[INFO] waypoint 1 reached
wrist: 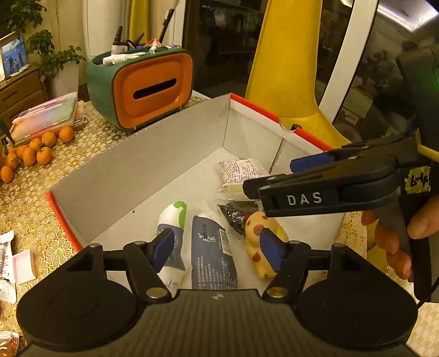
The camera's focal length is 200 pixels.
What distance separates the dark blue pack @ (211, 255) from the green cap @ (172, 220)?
Approx. 5.2 cm.
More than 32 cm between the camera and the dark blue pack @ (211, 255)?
No.
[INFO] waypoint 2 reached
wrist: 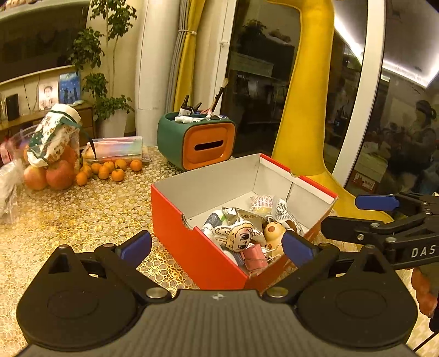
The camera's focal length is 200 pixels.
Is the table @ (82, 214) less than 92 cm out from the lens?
Yes.
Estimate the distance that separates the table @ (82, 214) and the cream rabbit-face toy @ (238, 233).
Approx. 32.8 cm.
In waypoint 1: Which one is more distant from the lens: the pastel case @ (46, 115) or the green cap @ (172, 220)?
The pastel case.
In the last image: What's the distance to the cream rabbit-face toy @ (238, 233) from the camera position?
Approx. 28.2 cm.
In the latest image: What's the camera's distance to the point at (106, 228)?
Approx. 35.0 cm.
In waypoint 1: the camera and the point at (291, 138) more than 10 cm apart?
Yes.
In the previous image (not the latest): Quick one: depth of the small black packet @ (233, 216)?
Approx. 25.0 cm.
